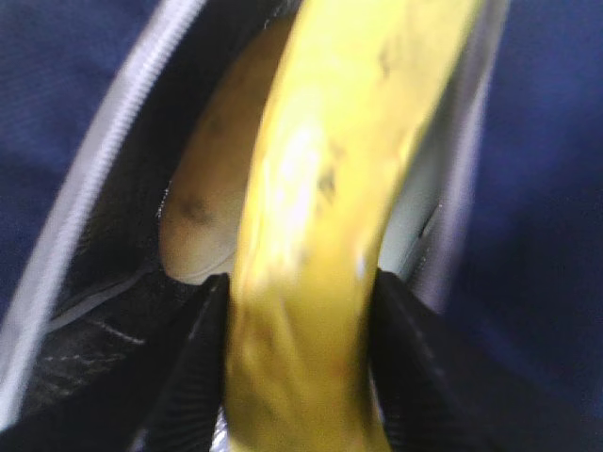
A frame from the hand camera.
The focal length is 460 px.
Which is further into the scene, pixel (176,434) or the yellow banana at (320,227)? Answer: yellow banana at (320,227)
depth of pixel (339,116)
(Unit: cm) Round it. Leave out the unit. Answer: 9
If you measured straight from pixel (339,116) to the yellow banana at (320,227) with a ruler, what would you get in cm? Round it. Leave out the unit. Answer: 2
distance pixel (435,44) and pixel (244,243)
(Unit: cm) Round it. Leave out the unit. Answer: 6
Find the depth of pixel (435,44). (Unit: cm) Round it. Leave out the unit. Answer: 10
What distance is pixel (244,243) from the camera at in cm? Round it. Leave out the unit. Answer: 10
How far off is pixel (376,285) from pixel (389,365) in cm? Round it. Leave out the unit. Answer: 2
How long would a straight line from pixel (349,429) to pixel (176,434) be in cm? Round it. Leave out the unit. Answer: 4
